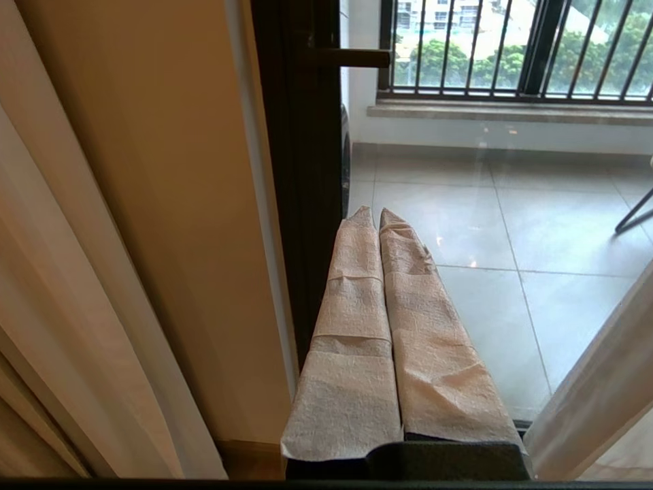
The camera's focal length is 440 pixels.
depth at the spot at (122, 82) = 50.8 cm
the spot at (393, 130) z-depth = 195.2 cm
the spot at (25, 336)-the spot at (454, 137) closer to camera = the spot at (25, 336)
the spot at (53, 42) depth estimate = 48.8 cm
Euclidean the spot at (53, 42)–the spot at (393, 130) = 160.4 cm
closer: the spot at (442, 57) or the spot at (56, 133) = the spot at (56, 133)
